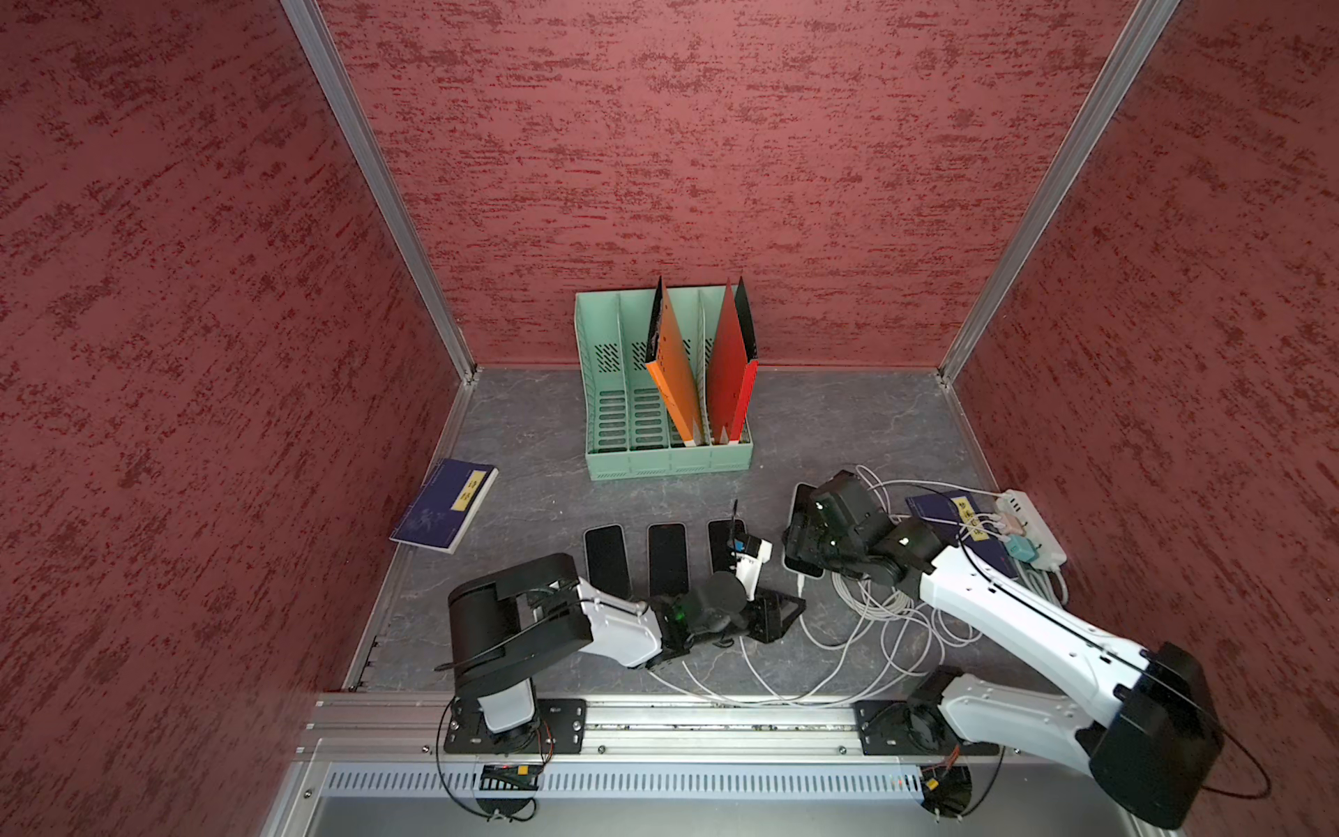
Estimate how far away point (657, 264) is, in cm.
104.1
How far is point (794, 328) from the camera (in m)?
1.182
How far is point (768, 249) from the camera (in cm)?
101.5
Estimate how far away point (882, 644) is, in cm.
83.3
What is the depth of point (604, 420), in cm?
112.6
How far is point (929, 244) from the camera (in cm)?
101.5
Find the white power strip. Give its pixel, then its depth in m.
(1051, 555), 0.903 m
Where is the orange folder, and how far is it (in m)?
(669, 367), 0.858 m
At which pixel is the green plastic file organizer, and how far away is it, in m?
(632, 431), 1.112 m
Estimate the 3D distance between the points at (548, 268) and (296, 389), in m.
0.505
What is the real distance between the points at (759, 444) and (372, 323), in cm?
78.1
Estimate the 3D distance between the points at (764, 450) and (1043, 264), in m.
0.638
